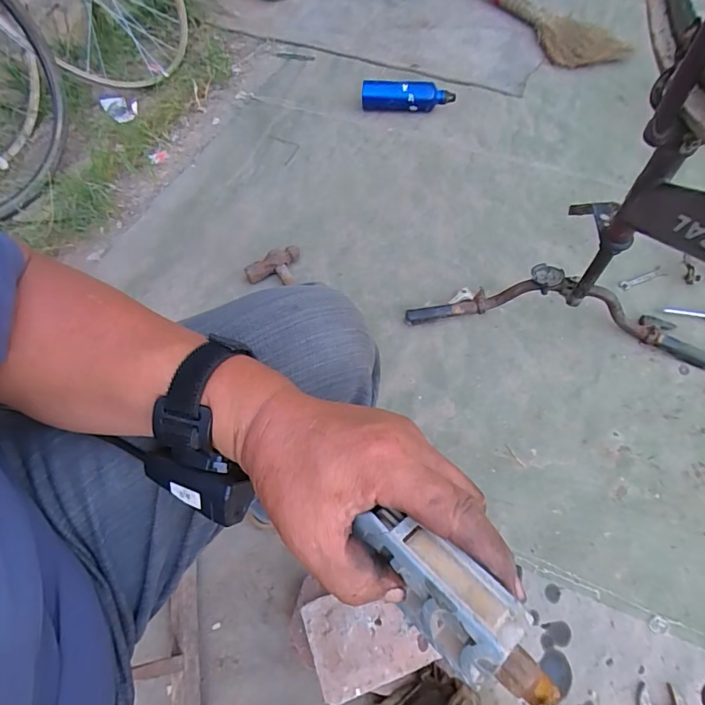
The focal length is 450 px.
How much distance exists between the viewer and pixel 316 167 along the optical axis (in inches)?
43.14

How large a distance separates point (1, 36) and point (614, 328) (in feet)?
5.434

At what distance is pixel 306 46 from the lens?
51.65 inches

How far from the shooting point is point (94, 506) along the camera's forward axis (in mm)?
311

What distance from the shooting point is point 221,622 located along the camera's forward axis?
2.198 feet

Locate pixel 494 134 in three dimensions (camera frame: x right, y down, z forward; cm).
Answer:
(34.6, -53.2, 109.3)

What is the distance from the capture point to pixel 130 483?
0.316 metres

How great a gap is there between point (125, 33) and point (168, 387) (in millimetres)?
1564

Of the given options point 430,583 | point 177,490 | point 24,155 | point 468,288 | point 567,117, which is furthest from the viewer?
point 24,155

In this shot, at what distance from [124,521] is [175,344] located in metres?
0.145

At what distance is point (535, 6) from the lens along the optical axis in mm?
1168

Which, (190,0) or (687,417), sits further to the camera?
(190,0)

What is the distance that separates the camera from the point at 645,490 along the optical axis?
72.0 centimetres

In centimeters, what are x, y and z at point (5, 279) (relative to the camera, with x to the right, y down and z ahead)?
(-18.9, -4.0, 24.4)

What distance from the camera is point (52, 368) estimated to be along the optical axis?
0.868ft

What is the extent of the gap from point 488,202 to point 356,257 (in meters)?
0.330

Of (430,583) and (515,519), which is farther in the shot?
(515,519)

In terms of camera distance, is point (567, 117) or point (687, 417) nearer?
point (687, 417)

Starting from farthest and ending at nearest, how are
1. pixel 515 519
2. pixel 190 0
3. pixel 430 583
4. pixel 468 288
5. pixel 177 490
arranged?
pixel 190 0 > pixel 468 288 > pixel 515 519 > pixel 177 490 > pixel 430 583

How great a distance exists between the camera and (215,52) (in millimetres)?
1340

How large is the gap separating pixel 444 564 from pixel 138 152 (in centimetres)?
128.7

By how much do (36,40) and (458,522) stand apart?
1471mm

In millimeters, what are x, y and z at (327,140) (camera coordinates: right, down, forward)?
(-62, -526, 1109)
